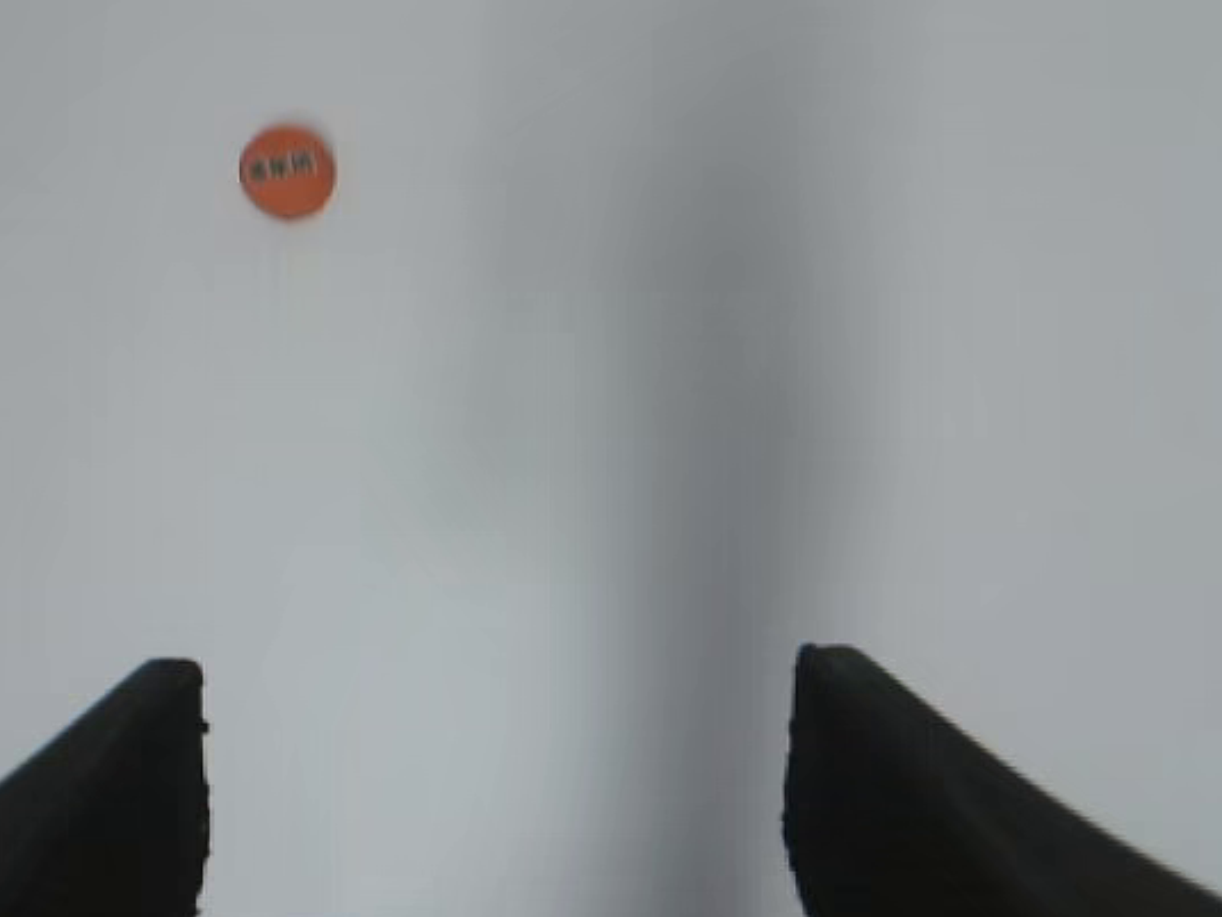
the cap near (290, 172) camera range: 15.2in
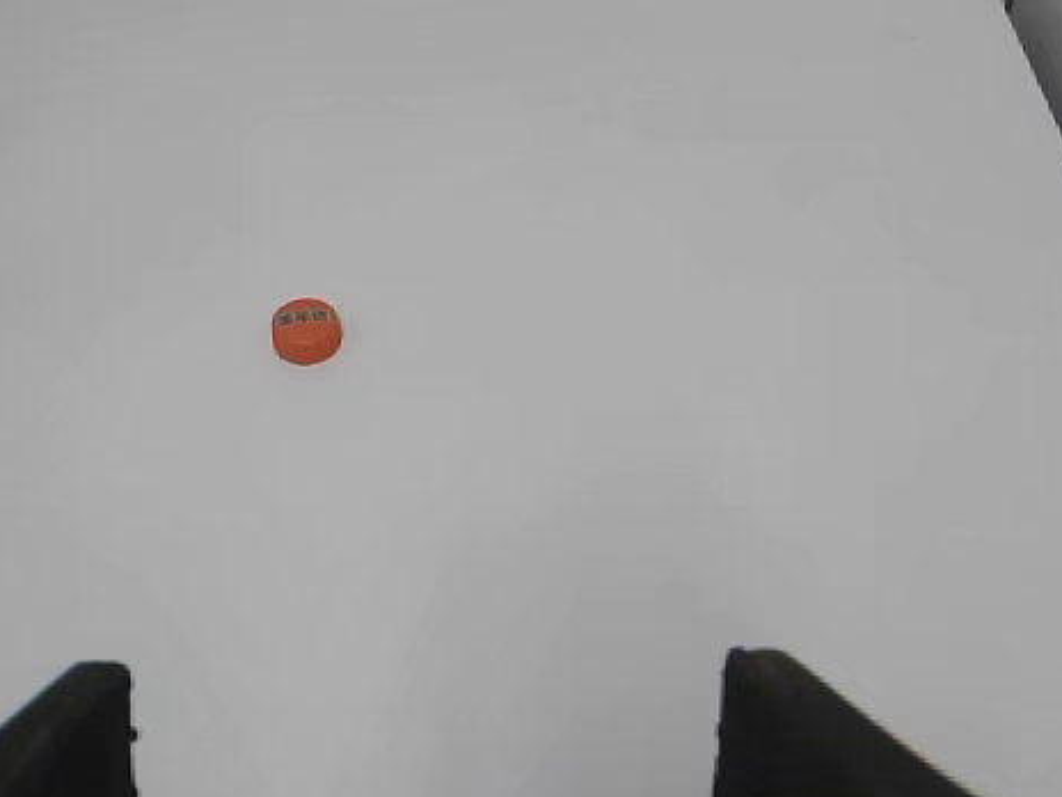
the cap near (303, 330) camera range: 18.8in
